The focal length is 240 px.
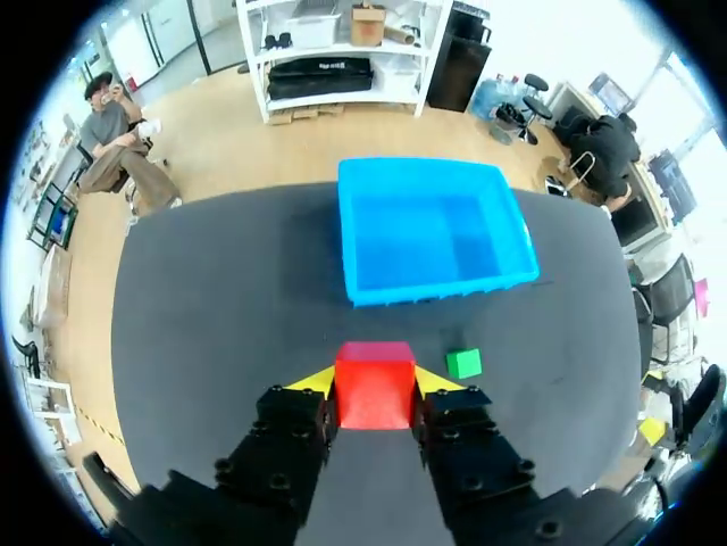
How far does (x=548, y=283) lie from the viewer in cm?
31.7

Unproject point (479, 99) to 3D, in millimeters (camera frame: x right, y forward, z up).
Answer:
(862, 1407, 1460)

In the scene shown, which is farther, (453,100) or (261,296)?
(453,100)

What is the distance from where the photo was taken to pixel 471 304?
0.963 feet

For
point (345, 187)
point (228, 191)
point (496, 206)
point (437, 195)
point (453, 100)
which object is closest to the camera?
point (345, 187)

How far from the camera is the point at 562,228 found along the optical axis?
1.181 ft

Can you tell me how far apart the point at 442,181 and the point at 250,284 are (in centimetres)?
28.8

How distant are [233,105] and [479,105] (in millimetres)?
2088

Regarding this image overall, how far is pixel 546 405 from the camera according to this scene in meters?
0.256

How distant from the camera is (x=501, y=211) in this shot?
0.290 metres

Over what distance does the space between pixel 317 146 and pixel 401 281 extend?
4.374 ft

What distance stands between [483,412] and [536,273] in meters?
0.233

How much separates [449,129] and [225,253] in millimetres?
1740

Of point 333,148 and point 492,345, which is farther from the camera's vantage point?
point 333,148

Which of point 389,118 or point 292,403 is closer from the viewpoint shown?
point 292,403

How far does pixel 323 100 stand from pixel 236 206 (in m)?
1.435

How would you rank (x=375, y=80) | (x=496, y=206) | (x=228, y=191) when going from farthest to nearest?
(x=375, y=80) → (x=228, y=191) → (x=496, y=206)

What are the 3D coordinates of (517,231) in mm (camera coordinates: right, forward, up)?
(183, 263, 60)

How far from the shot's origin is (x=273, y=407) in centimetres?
7.4

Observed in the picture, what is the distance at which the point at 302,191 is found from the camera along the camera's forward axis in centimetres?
32.4

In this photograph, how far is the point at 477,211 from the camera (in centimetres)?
33.6

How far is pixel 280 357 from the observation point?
0.250 meters

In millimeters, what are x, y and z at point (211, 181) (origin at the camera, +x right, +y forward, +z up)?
(-1018, 1154, 606)
